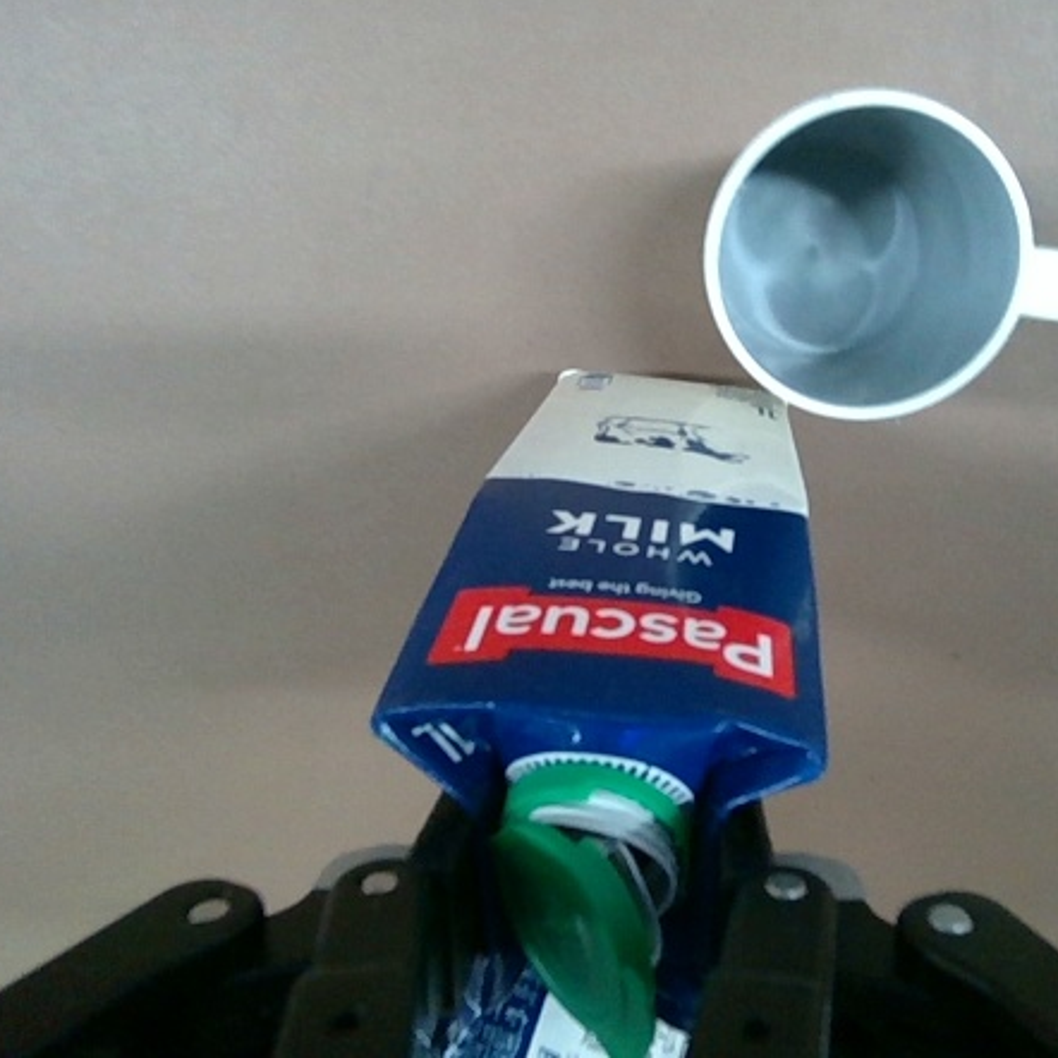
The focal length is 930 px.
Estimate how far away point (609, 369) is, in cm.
33.8
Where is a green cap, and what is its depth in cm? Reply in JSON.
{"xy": [578, 915], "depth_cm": 12.3}
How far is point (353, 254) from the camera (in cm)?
33.0
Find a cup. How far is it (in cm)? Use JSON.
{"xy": [877, 266], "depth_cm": 32.4}
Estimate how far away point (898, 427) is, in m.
0.342
